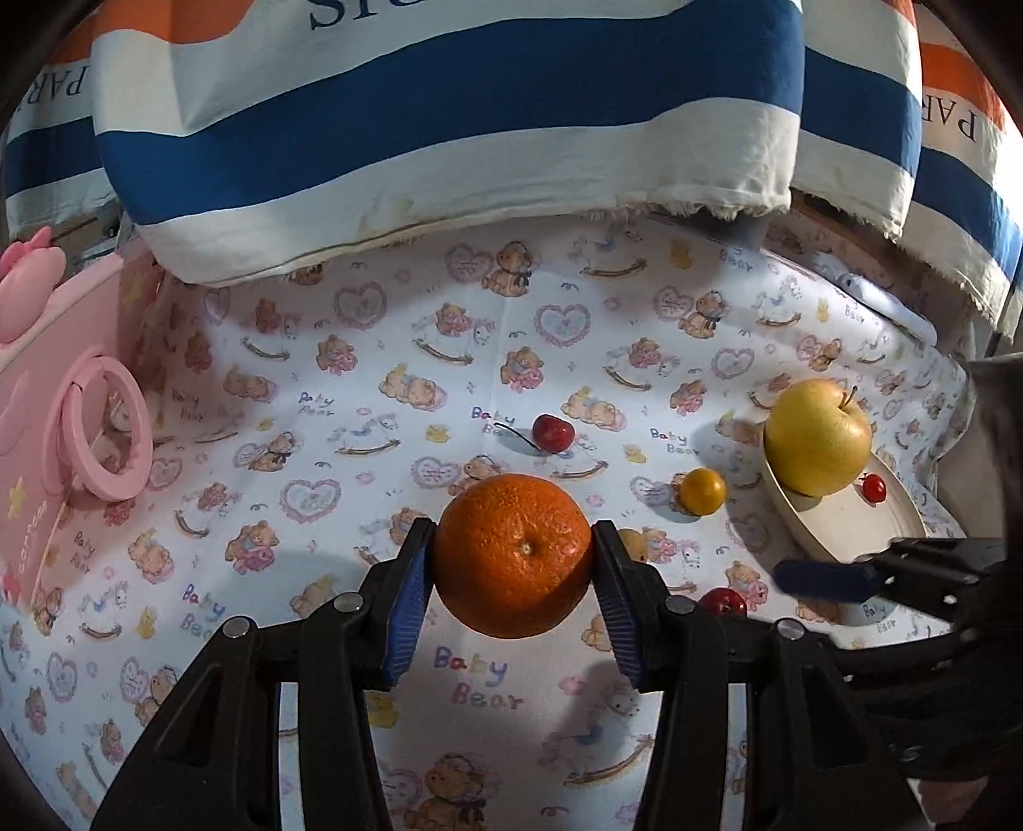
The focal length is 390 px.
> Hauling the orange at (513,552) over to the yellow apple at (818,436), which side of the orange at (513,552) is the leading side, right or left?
Right.
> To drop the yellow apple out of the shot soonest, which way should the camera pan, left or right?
Left.
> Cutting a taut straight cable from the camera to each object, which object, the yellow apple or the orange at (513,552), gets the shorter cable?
The orange.
